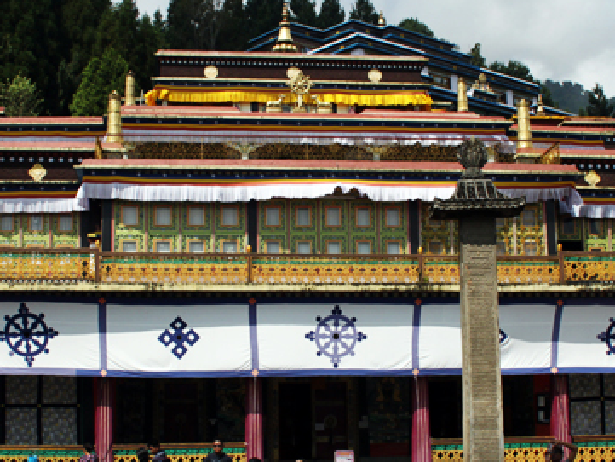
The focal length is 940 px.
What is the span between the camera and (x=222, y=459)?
17.4m

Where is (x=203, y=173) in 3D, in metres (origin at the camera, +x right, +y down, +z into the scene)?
(-3.00, -1.67, 27.28)

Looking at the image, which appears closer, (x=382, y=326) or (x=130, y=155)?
(x=382, y=326)

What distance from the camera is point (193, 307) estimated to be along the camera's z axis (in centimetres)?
2510

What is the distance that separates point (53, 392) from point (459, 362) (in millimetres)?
11484

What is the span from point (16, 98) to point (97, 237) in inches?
1189

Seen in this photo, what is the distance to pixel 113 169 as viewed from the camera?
2697 centimetres

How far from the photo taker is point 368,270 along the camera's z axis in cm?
2563

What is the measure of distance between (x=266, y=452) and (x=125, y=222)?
796 centimetres

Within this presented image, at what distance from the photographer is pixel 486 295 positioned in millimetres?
13294

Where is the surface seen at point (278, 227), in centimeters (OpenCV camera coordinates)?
(-86, -10, 2796)

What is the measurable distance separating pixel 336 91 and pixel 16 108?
2558 cm

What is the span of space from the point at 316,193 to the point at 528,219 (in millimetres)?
6823

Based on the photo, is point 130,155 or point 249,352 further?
point 130,155

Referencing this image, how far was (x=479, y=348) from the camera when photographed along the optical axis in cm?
1309

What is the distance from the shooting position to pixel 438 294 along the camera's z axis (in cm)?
2553

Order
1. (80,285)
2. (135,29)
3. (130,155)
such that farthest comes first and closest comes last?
(135,29) > (130,155) > (80,285)

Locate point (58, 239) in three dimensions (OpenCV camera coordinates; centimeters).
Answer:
(-771, 27, 2928)

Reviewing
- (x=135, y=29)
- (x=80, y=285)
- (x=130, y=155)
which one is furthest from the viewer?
(x=135, y=29)

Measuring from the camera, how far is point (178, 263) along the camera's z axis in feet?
82.4

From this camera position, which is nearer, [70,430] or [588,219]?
[70,430]

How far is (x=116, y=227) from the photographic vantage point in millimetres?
27503

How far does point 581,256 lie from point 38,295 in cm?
1488
